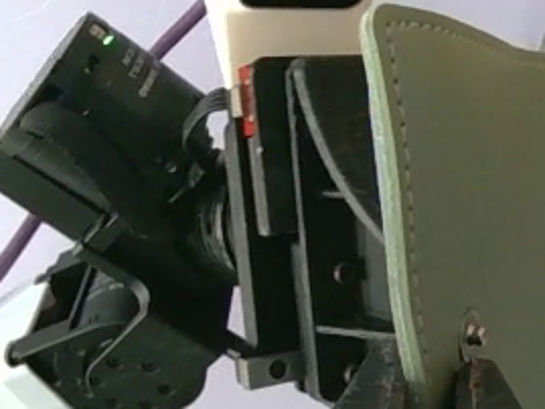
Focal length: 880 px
What's the range from the camera to point (308, 134) (centimeters)? 24.8 cm
Could you check if point (302, 136) is closer to the camera than 56 cm? Write 1 for yes and 0 for no. 1
Give me the direct distance from point (154, 225) to point (308, 134). In centimeters, please. 9.9 cm
